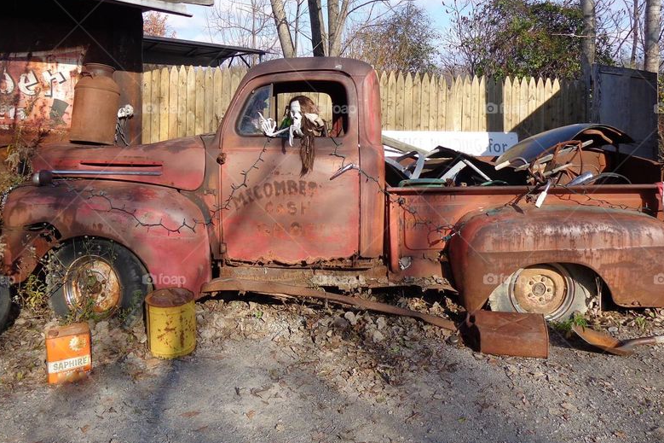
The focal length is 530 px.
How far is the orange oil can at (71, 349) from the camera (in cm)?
337.5
